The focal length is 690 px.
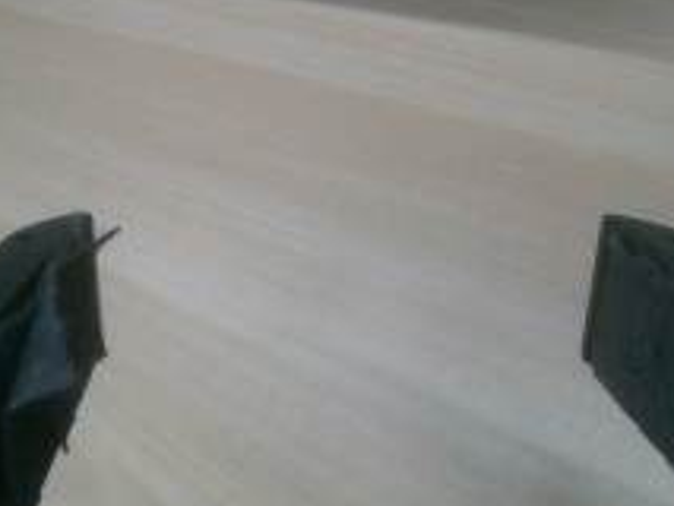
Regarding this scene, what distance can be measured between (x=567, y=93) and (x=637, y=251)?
0.356ft

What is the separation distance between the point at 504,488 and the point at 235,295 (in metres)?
0.08

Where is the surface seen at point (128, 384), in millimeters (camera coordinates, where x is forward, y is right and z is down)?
(168, -52, 32)

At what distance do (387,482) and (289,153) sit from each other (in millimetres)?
93

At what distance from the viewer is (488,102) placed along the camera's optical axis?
0.19 metres

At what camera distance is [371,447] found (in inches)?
5.94

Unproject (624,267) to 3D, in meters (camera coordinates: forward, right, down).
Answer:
(0.092, 0.037, 0.002)

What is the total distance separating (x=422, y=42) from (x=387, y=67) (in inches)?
0.55

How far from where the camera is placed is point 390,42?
209mm

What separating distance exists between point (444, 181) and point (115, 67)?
122mm

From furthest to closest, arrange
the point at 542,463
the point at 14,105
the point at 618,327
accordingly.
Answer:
the point at 14,105 → the point at 542,463 → the point at 618,327

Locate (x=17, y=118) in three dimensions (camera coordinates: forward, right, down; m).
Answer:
(0.224, -0.109, -0.046)

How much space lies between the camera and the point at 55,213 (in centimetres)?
20.0

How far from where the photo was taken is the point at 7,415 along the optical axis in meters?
0.07

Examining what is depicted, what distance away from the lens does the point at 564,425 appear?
14.6cm

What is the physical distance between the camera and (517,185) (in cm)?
17.6

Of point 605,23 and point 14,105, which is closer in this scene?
point 605,23

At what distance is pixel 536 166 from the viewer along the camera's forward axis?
0.584 feet

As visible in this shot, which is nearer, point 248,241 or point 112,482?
point 112,482

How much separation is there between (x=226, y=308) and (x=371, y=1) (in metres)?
0.11

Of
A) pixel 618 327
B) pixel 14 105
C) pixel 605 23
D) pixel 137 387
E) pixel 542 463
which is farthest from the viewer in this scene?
pixel 14 105

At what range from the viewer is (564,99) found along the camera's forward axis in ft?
0.61

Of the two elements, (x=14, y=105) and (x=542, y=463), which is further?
(x=14, y=105)
